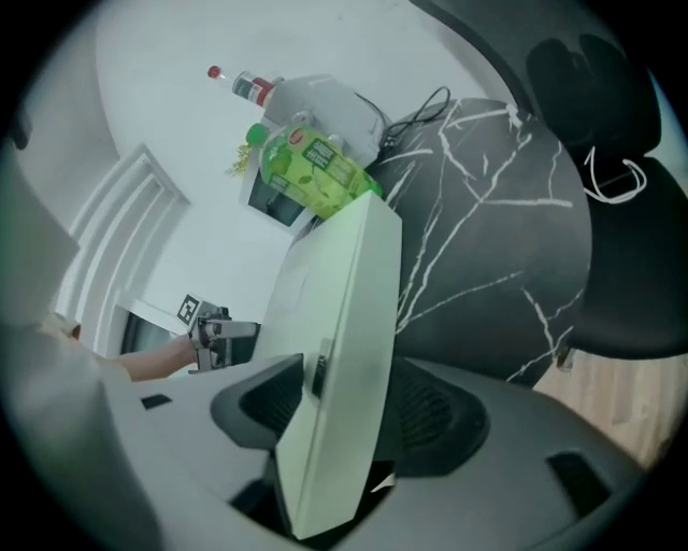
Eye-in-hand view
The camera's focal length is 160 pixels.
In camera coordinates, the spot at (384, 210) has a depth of 0.162 m.
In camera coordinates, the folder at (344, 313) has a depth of 0.111 m.
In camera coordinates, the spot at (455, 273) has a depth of 0.112 m.
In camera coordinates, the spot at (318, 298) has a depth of 0.121 m.
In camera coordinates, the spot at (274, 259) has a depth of 1.207 m.
